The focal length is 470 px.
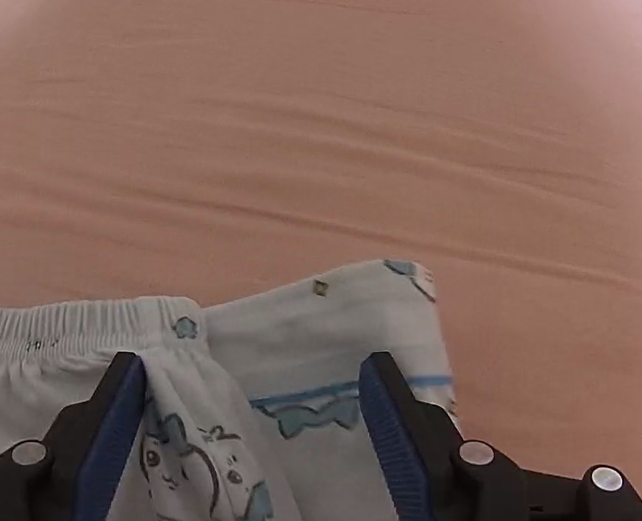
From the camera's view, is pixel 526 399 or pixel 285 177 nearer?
pixel 526 399

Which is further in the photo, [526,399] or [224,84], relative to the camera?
[224,84]

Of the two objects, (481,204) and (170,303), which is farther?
(481,204)

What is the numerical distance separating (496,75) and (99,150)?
24.4 centimetres

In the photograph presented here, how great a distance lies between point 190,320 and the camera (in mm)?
137

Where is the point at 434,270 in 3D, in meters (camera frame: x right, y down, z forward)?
(0.047, 0.004, 0.193)

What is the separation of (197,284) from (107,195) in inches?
2.72

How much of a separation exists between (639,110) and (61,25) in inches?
17.39

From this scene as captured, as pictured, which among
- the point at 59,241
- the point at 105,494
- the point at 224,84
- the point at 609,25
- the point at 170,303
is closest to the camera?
the point at 105,494

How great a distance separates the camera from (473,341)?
0.177m

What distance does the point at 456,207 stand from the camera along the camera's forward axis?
0.212 metres

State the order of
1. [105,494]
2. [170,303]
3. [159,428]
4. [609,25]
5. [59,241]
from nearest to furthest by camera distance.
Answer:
[105,494], [159,428], [170,303], [59,241], [609,25]

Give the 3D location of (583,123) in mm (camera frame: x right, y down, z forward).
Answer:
(167, -82, 256)

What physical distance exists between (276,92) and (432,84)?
0.093 meters

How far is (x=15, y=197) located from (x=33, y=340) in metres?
0.110

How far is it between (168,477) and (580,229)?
0.209 m

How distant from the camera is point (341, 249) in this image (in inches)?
7.72

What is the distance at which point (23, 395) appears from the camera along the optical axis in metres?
0.123

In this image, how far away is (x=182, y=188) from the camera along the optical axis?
0.689 feet

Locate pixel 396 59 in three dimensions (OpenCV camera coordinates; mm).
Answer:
(50, -124, 275)

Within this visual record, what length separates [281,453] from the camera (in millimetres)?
123

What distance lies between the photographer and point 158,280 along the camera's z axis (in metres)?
0.183

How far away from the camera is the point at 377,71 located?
26.7 centimetres
